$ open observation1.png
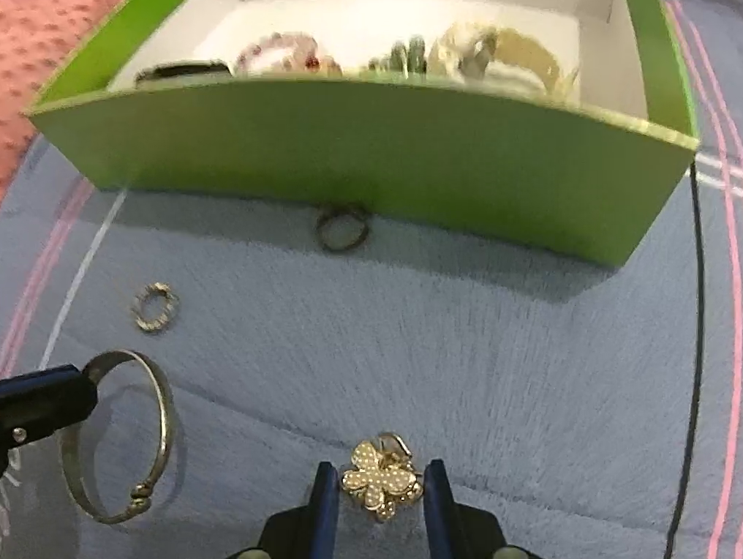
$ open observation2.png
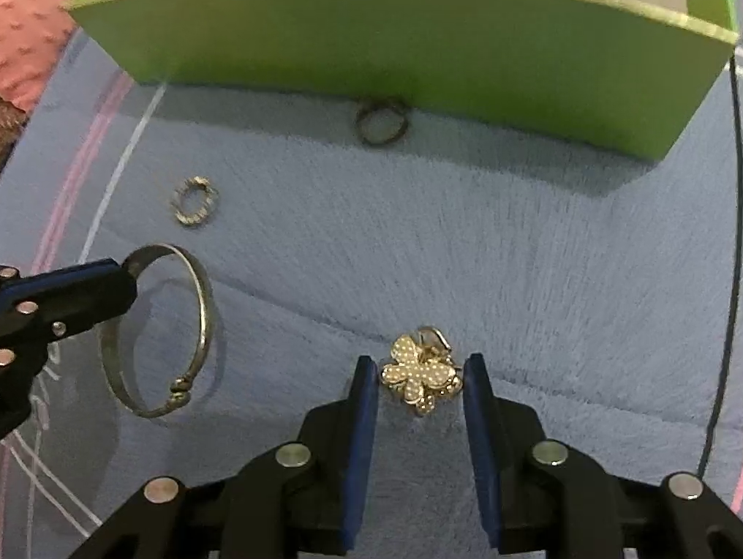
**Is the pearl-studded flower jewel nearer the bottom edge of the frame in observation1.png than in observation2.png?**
yes

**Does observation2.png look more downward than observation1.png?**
yes

